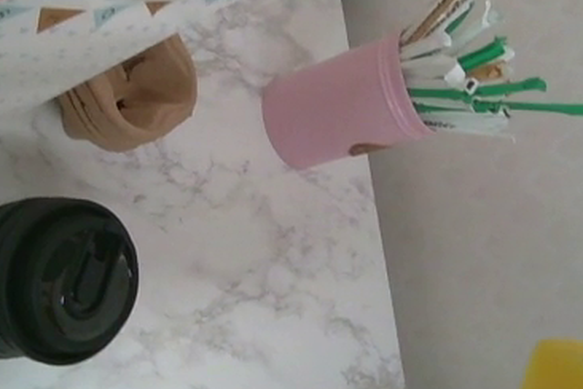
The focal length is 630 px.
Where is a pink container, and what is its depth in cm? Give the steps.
Position in the image: (343, 106)
Edges: (326, 61), (355, 153)
Size in pixels = √((355 − 326)² + (153 − 61)²) = 96 px
Actual size ≈ 9.9 cm
Distance = focal length × actual size ÷ size in pixels = 630 × 9.9 ÷ 96 = 65.0 cm
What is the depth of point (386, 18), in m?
0.912
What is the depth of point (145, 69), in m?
0.475
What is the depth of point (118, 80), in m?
0.470
